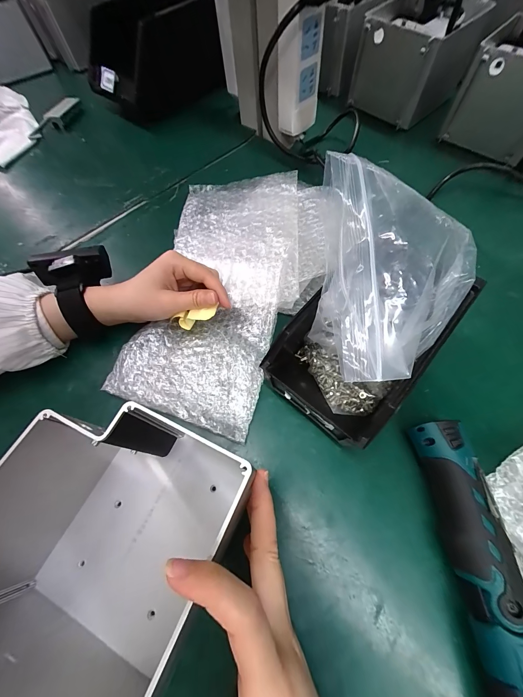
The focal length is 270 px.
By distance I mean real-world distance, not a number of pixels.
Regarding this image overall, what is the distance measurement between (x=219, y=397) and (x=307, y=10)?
42.4cm

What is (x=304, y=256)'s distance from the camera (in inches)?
12.78

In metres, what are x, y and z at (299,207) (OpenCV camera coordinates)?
(0.050, -0.187, 0.359)

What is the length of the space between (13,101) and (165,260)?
0.620 meters

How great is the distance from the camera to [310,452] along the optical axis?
0.247 metres

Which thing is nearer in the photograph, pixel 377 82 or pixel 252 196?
pixel 252 196

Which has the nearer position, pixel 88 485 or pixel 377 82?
pixel 88 485

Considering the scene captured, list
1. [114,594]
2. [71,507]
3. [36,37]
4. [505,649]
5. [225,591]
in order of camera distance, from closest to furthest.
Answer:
[225,591] → [505,649] → [114,594] → [71,507] → [36,37]

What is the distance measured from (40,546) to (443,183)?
0.602 meters

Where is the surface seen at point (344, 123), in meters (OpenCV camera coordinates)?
(0.133, -0.360, 0.435)

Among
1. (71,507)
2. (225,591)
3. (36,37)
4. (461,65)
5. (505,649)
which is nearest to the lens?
(225,591)

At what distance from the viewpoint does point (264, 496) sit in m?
0.173

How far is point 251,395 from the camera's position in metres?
0.267

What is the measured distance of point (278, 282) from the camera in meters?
0.285

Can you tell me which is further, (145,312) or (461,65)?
(461,65)

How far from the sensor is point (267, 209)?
0.349 m

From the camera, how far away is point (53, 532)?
0.224m

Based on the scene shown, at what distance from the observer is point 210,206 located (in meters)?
0.364

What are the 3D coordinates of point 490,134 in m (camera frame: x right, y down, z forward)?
(0.327, -0.304, 0.387)

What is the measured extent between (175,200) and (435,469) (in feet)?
1.483

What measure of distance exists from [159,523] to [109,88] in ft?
2.203

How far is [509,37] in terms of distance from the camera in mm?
384

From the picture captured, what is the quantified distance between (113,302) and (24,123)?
0.491 m
